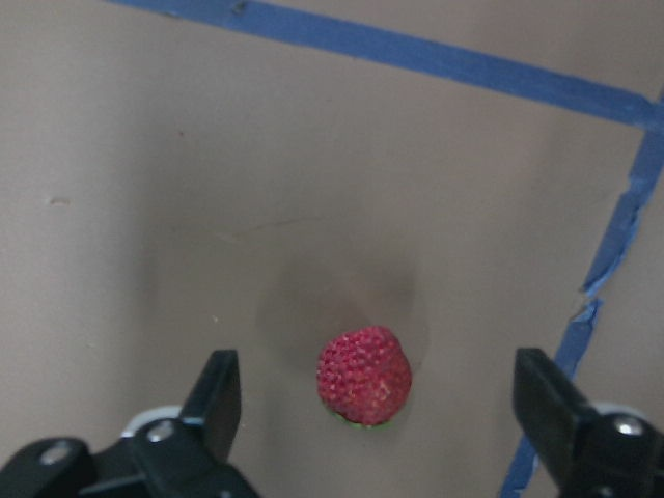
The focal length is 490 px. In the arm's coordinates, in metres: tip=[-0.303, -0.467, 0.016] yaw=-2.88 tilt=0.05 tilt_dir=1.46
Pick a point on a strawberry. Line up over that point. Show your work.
Strawberry: at (363, 374)
Going straight down, the gripper lands at: (375, 365)
Gap right in the image ≈ -0.004 m
Gap up in the image ≈ 0.000 m
Image right, in the arm's axes = (cos(yaw), sin(yaw)) = (cos(-2.88), sin(-2.88)) = (-0.966, -0.259)
Image up, in the arm's axes = (-sin(yaw), cos(yaw)) = (0.259, -0.966)
Move = gap right · image right + gap up · image up = -0.004 · (-0.966, -0.259) + 0.000 · (0.259, -0.966) = (0.004, 0.001) m
Goal = tip + move = (-0.303, -0.467) + (0.004, 0.001) = (-0.299, -0.466) m
Distance to move = √(0.004² + 0.001²) = 0.004 m
Lined up before moving (within 0.02 m)? 0.004 < 0.02, so yes
